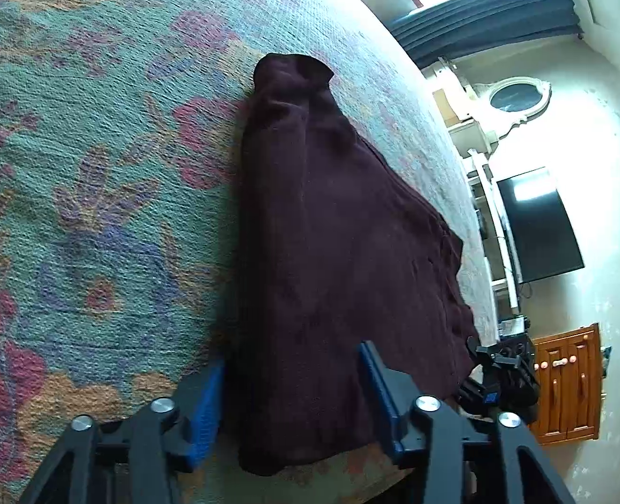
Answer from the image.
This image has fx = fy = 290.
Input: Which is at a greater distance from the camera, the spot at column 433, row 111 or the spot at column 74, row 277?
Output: The spot at column 433, row 111
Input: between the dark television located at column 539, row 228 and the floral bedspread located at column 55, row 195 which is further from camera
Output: The dark television
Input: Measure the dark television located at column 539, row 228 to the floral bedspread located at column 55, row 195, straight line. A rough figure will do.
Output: Approximately 2.36m
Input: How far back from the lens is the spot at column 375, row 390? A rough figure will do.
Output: Approximately 0.09m
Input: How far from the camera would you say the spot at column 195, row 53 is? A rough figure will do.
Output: Approximately 0.15m
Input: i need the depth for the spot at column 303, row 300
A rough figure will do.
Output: Approximately 0.12m
